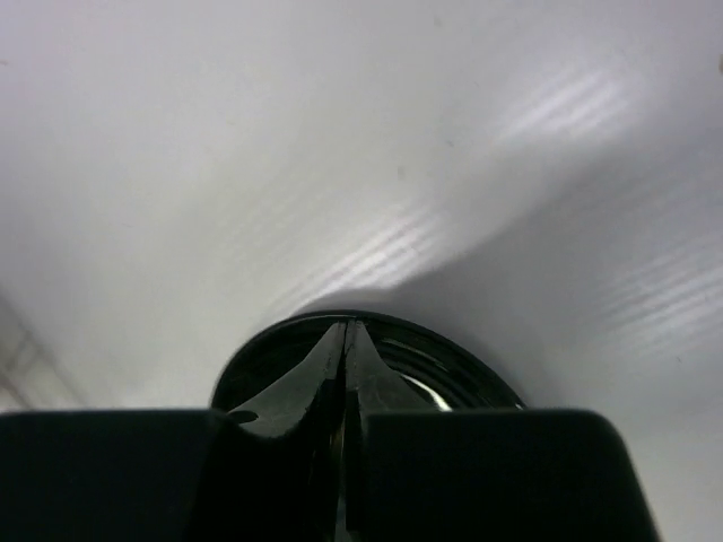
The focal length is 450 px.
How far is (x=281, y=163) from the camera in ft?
0.567

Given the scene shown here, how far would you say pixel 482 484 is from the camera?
1.21 inches

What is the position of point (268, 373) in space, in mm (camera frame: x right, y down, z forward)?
(-38, 39, 177)

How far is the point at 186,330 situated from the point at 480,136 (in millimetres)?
154

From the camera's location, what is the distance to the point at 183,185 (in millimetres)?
192

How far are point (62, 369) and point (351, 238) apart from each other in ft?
0.648

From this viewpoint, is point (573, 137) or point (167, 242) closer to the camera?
point (573, 137)

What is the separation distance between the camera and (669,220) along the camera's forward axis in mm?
131

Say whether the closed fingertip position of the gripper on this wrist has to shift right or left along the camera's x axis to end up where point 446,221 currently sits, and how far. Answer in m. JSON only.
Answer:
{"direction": "right", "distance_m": 0.034}

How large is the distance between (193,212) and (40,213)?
102mm

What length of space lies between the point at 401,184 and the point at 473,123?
3.1 cm

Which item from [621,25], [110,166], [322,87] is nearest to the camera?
[621,25]

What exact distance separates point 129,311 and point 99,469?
8.38 inches

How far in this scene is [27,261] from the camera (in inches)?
9.53

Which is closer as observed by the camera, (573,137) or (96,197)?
(573,137)

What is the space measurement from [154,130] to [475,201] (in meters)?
0.140

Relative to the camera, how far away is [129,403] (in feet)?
0.772

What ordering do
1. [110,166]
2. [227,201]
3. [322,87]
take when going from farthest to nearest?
[110,166]
[227,201]
[322,87]

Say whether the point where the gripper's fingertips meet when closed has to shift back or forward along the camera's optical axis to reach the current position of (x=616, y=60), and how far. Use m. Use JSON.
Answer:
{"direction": "back", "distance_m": 0.022}

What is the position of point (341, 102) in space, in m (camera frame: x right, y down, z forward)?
(-0.008, -0.061, 0.159)

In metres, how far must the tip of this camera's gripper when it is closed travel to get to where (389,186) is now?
0.053

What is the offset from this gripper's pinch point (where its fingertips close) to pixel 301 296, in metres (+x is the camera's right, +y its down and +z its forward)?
(-0.020, -0.010, 0.033)

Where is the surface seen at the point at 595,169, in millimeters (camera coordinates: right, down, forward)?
(71, -32, 135)

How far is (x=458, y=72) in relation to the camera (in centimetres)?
14.3

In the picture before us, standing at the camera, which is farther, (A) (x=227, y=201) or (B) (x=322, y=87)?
(A) (x=227, y=201)

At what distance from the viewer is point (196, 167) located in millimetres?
188

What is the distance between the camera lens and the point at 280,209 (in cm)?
17.7
